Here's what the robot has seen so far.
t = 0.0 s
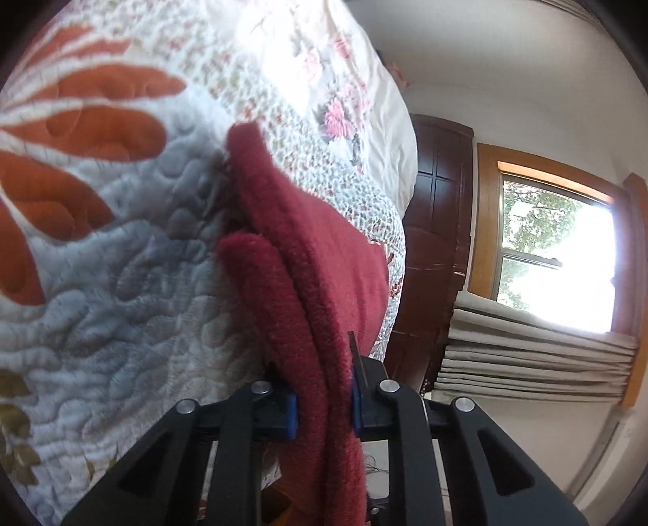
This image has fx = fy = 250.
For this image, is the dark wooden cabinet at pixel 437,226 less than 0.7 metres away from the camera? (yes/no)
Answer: no
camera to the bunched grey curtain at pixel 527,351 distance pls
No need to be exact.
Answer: about 0.89 metres
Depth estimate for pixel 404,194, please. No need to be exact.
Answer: about 1.05 metres
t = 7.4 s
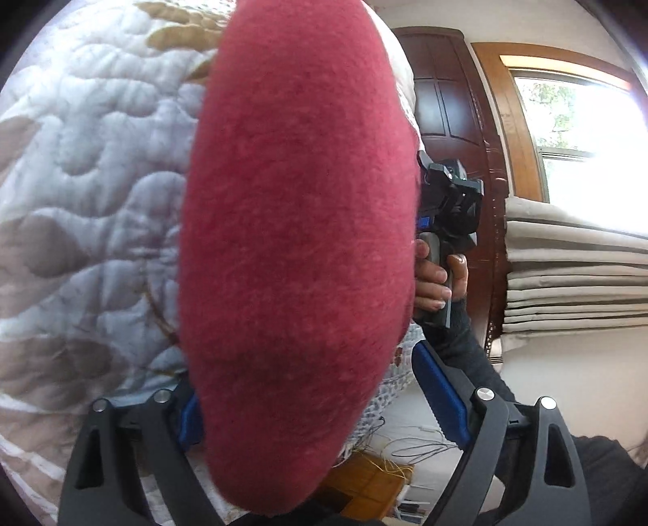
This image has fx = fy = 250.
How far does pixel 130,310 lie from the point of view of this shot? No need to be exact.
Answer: about 0.06 metres
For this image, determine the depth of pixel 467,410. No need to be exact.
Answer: about 0.07 metres
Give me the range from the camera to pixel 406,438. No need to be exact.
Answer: about 1.12 metres
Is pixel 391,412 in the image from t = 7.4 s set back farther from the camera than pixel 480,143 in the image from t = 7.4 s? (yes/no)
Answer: yes
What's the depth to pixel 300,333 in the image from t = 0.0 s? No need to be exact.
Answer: about 0.09 metres
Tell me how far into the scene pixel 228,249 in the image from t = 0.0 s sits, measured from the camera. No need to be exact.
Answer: about 0.10 metres
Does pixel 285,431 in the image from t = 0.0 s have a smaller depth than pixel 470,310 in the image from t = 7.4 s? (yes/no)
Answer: yes
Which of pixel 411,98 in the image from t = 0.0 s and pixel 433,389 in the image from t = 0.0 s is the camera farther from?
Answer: pixel 411,98 in the image from t = 0.0 s
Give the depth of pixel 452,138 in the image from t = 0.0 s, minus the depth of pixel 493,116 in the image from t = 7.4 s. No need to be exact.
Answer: 0.47 metres
